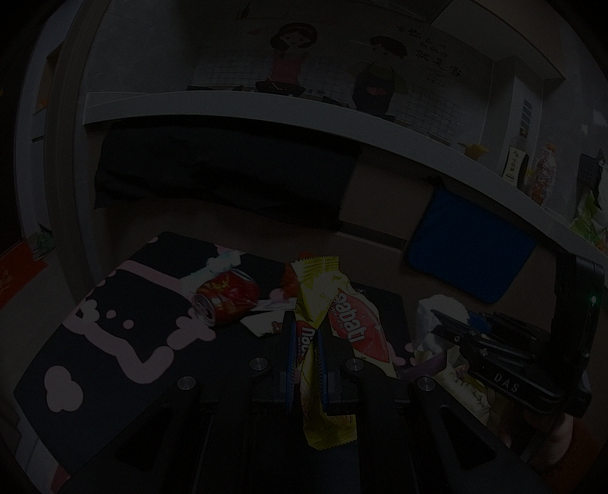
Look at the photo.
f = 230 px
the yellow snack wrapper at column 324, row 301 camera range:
13cm
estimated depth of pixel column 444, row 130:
78cm
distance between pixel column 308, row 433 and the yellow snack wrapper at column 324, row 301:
7cm
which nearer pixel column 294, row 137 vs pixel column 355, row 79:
Pixel column 294, row 137
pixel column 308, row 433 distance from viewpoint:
10cm
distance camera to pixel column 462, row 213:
40cm
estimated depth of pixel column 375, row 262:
49cm
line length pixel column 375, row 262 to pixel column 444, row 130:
78cm
